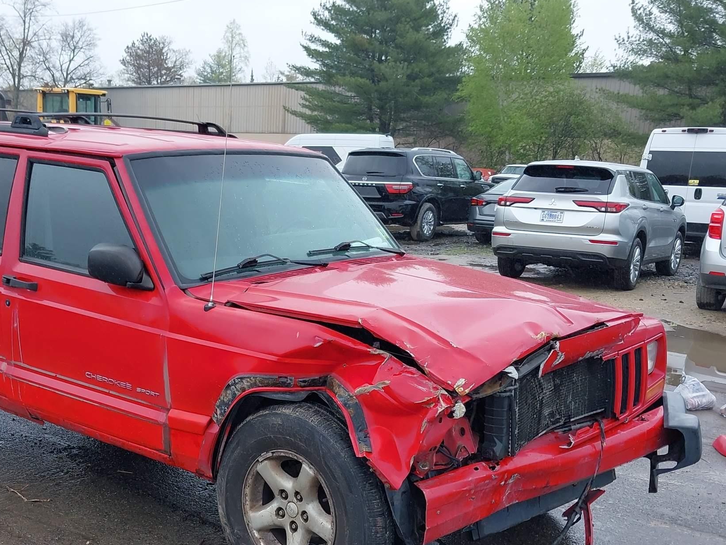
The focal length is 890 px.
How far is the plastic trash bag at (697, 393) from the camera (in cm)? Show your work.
Opposite edges: (683, 377), (713, 407)
True size ~ 34.1 cm
Size in pixels = sqrt((713 - 683)**2 + (407 - 377)**2) = 42 px
Depth = focal length * true size / size in pixels = 890 * 34.1 / 42 = 722.6 cm
